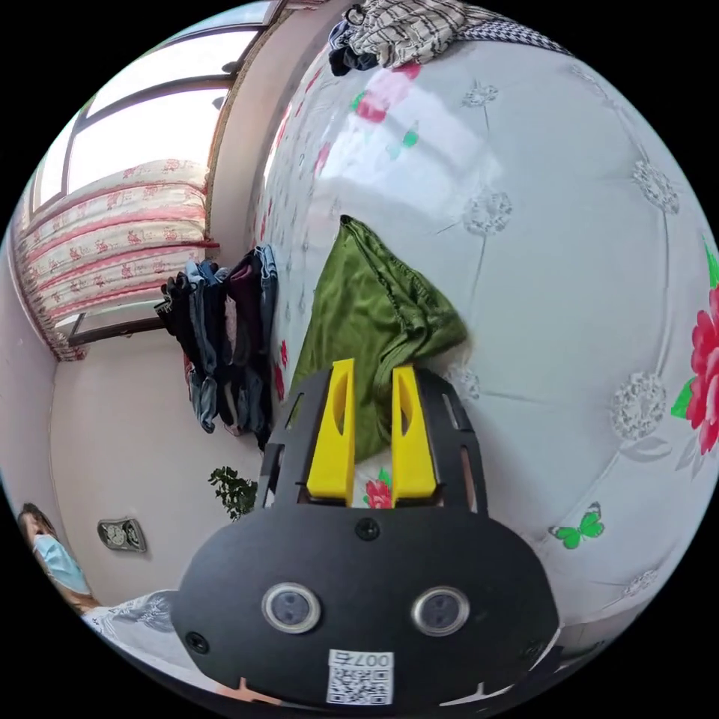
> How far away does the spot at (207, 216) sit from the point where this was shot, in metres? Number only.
0.939
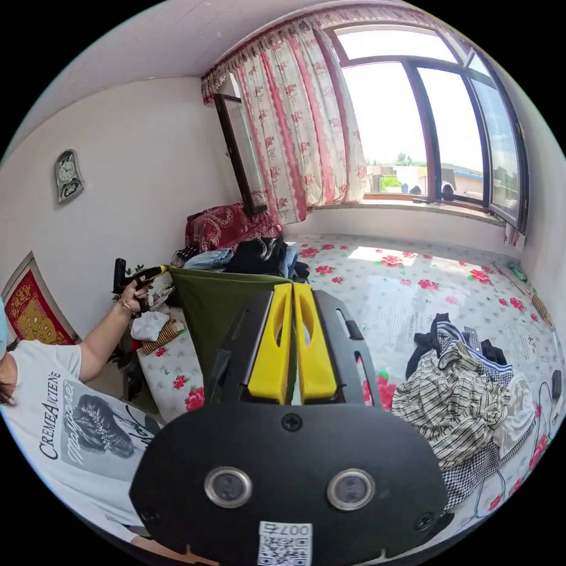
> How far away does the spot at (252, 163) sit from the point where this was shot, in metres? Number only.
1.605
